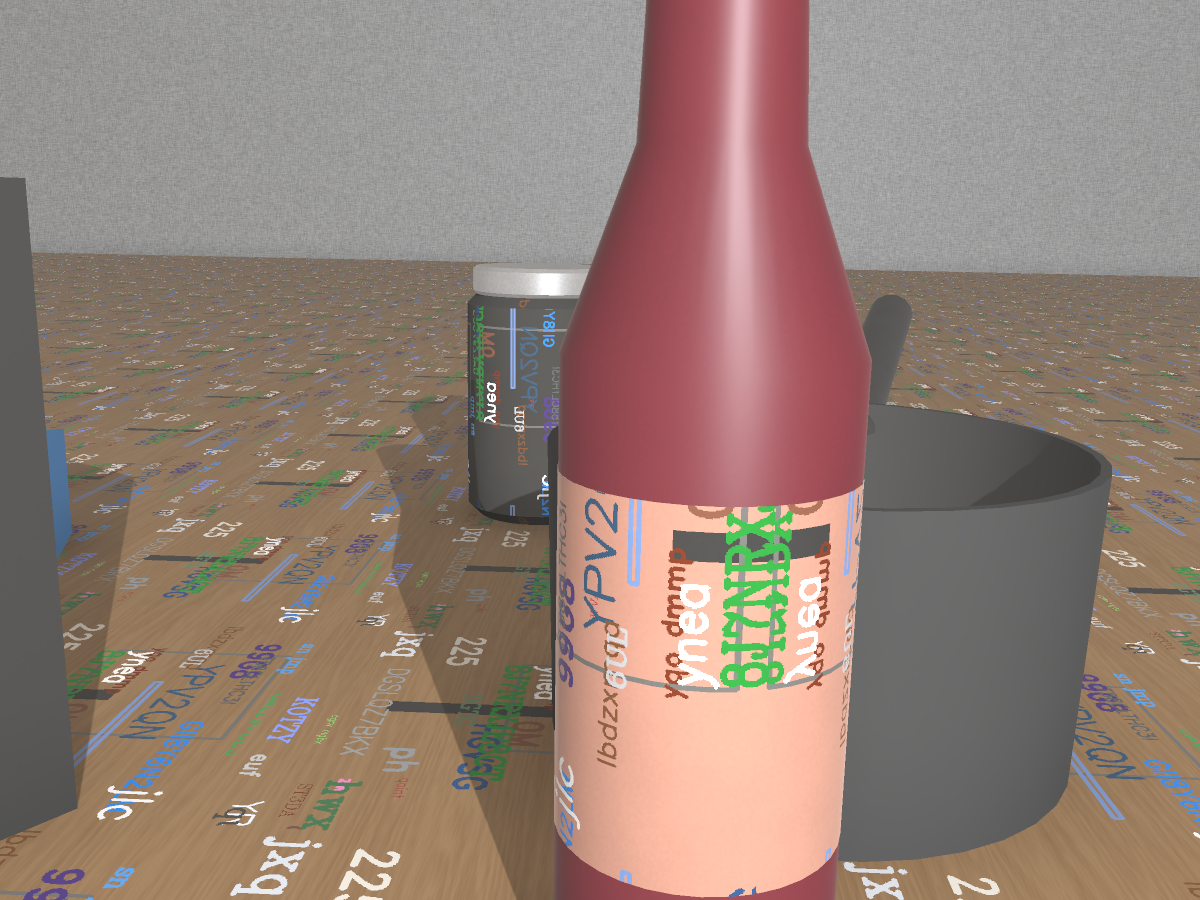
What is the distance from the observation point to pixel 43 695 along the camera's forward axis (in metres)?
0.303

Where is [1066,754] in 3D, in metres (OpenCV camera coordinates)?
(0.134, 0.088, 0.327)

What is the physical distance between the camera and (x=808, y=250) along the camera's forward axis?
0.655 feet

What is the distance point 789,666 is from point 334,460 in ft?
1.927

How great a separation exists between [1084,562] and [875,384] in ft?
0.540

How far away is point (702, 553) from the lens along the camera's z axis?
0.198 m

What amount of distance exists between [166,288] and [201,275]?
17.52 inches

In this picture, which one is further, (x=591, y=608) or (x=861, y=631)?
(x=861, y=631)

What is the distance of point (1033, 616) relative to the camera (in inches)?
11.56

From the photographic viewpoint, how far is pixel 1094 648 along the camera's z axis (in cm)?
44.7

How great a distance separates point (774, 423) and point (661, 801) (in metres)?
0.073

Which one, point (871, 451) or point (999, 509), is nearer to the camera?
point (999, 509)

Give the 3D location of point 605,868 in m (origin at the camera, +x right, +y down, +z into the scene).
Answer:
(0.001, 0.080, 0.218)

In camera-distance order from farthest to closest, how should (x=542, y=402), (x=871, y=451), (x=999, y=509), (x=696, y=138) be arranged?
(x=542, y=402) → (x=871, y=451) → (x=999, y=509) → (x=696, y=138)

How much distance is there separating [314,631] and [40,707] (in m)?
0.152

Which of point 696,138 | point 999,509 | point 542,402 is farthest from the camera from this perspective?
point 542,402

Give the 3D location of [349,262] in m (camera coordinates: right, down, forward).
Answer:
(-0.755, -0.565, 3.427)

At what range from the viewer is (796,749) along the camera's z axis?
0.210m

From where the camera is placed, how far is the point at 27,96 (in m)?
3.594

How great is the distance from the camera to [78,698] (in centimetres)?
38.5

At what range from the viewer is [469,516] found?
24.49 inches
